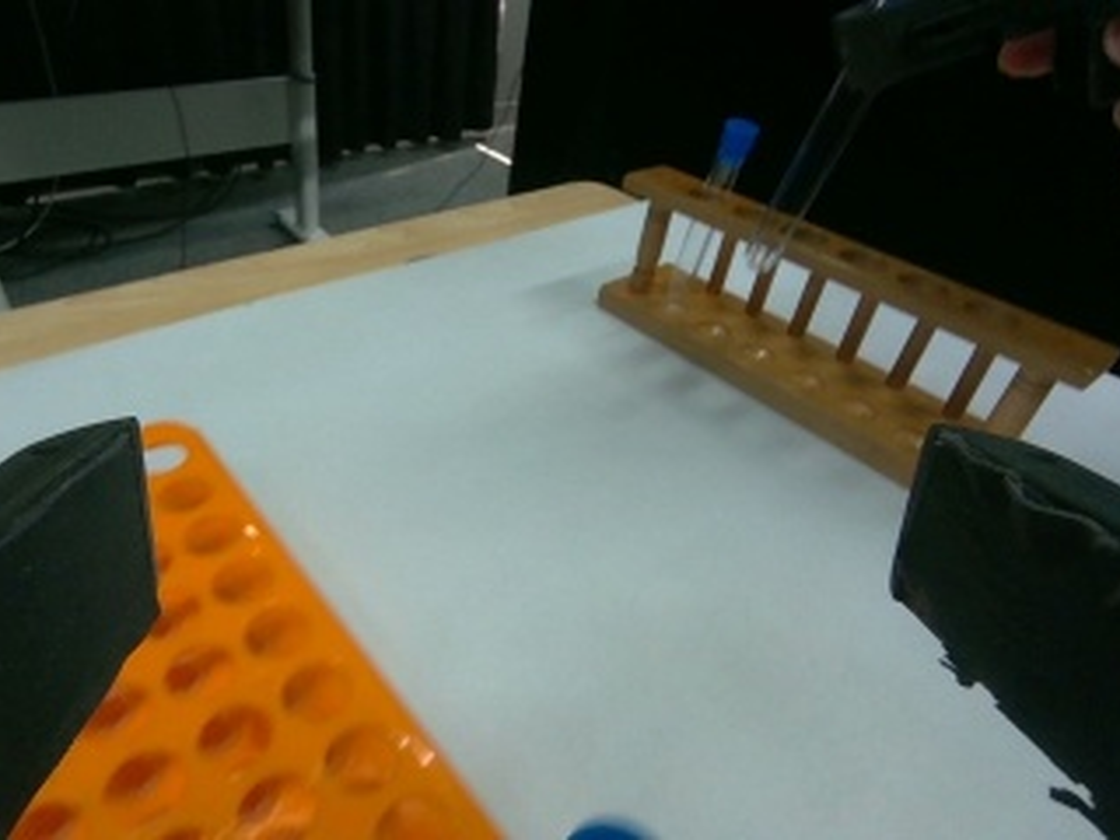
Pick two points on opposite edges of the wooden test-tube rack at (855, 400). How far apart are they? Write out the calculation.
Real size ~ 21.4 cm
Opposite edges: (637, 264), (1026, 421)
Apparent size = sqrt((1026 - 637)**2 + (421 - 264)**2) = 419 px
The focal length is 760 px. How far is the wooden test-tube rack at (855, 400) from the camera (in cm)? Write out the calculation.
Depth = focal length * real size / apparent size = 760 * 21.4 / 419 = 38.8 cm
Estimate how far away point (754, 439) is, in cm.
38.3
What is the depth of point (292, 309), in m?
0.450
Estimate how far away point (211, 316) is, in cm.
43.8
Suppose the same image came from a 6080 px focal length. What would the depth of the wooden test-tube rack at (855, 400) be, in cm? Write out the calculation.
Depth = focal length * real size / apparent size = 6080 * 21.4 / 419 = 310.5 cm
